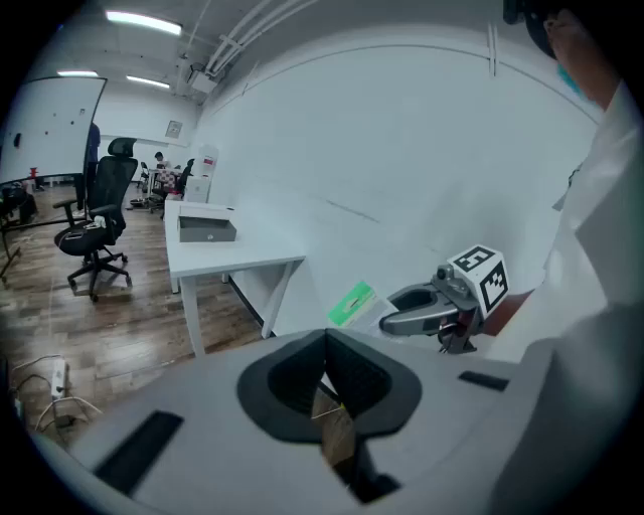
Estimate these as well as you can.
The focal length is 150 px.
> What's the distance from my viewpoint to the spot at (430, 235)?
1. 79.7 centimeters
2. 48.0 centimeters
2
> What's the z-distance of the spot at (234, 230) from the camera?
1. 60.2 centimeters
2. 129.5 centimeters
1
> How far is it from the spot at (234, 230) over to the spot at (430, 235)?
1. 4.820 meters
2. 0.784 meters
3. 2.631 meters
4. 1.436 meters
2
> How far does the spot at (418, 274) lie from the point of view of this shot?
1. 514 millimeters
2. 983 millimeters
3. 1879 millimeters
1
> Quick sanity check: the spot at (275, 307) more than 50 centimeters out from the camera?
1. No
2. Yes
2
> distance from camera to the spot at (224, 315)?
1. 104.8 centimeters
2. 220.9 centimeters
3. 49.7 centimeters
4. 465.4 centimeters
1
